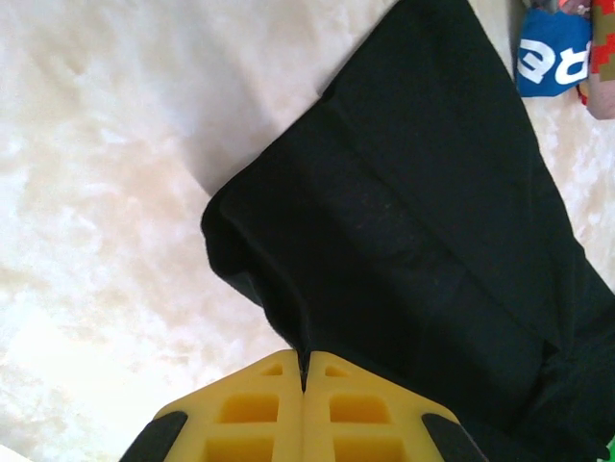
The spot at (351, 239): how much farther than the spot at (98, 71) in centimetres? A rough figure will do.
roughly 9cm
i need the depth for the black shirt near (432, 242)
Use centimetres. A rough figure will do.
roughly 30cm
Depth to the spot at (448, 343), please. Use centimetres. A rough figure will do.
roughly 33cm
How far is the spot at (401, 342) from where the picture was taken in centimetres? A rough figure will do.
roughly 30cm
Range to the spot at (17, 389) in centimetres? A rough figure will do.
roughly 19cm
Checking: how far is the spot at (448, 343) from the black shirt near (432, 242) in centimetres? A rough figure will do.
roughly 10cm
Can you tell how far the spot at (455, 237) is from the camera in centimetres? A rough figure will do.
roughly 31cm
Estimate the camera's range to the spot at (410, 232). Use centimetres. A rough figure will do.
roughly 28cm
